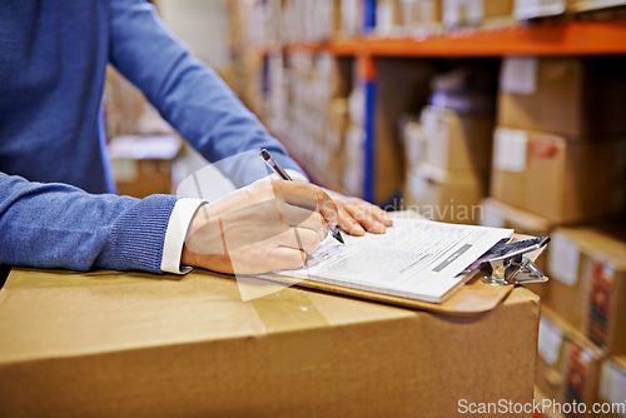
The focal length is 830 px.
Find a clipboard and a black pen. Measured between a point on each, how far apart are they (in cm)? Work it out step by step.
Clipboard: at (466, 292), depth ≈ 76.6 cm
Black pen: at (288, 178), depth ≈ 88.1 cm
Offset across the image ≈ 19.9 cm
Depth offset = 88.1 - 76.6 = 11.5 cm
Distance = sqrt(offset across the image^2 + depth offset^2) = sqrt(19.9^2 + 11.5^2) = 23.0 cm
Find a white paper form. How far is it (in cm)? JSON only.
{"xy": [403, 259], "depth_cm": 82.1}
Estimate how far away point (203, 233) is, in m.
0.815
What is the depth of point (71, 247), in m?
0.814
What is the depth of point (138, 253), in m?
0.810
